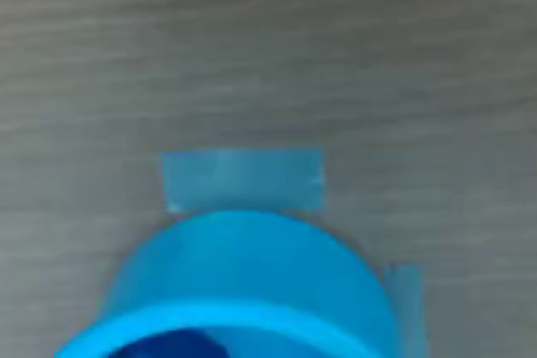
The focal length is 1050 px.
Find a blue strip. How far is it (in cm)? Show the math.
Position in the image: (202, 179)
Edges: (164, 181), (324, 179)
Span in pixels = √((324 − 164)² + (181 − 179)²) = 160 px
Actual span ≈ 4.4 cm
Depth = focal length × actual span ÷ span in pixels = 1050 × 4.4 ÷ 160 = 28.9 cm
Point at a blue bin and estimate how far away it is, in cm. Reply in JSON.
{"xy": [298, 312], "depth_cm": 21.5}
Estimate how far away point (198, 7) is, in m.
0.273
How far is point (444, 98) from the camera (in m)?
0.273
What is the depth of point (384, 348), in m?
0.227
